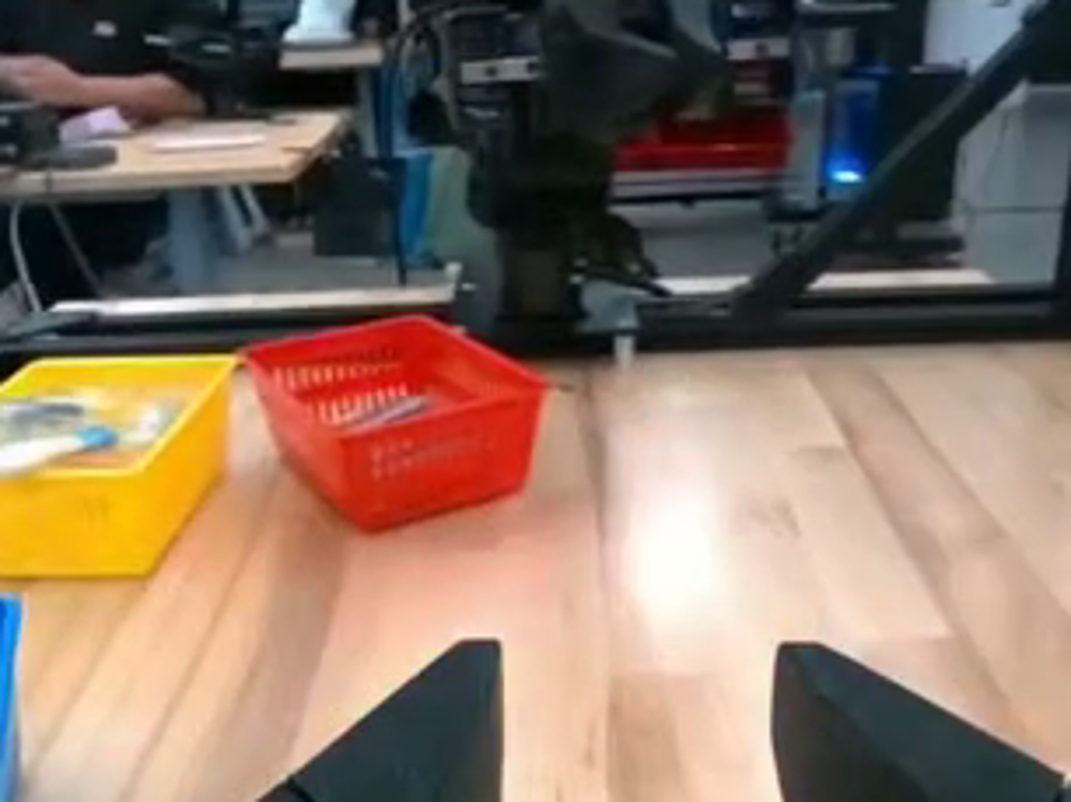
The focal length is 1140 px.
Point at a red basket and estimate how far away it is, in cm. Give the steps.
Position in the image: (442, 460)
Opposite edges: (280, 444), (545, 393)
Apparent size = sqrt((545 - 280)^2 + (444 - 393)^2) = 270 px
Physical size ≈ 13.7 cm
Distance = focal length * physical size / apparent size = 1140 * 13.7 / 270 = 57.8 cm
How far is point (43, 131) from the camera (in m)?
2.061
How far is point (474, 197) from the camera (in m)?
0.721
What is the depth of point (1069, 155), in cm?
71.4
